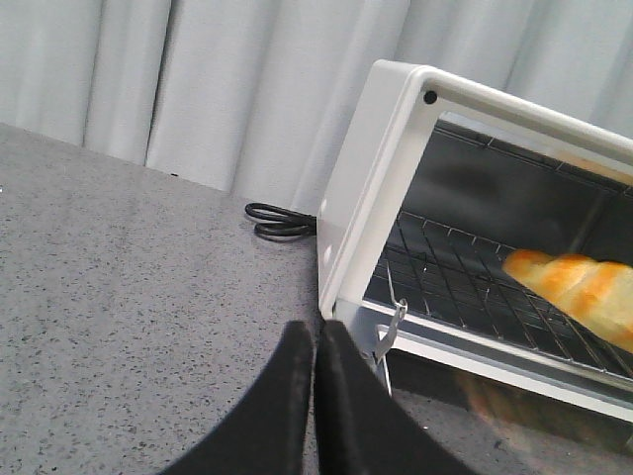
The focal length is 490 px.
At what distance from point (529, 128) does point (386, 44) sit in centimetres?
26.5

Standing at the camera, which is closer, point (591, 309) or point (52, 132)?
point (591, 309)

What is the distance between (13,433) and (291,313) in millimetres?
215

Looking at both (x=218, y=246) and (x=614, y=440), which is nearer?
(x=614, y=440)

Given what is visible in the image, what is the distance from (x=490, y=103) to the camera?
11.91 inches

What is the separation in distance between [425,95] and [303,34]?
0.299 meters

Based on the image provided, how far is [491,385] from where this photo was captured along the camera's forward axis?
394 millimetres

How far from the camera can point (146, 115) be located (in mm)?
595

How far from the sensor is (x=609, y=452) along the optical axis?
0.354 metres

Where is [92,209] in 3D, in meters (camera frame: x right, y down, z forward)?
(-0.213, -0.008, 0.466)

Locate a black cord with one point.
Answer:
[283, 221]

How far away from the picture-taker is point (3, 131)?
586mm

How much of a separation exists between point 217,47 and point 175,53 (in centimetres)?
4.8

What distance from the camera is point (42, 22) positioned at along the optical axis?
22.24 inches

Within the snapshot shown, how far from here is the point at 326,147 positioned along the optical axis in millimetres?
585

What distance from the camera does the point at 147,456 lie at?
236mm

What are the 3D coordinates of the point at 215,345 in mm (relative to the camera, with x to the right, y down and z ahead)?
(-69, 87, 332)

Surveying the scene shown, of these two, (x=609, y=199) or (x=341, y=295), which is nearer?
(x=341, y=295)
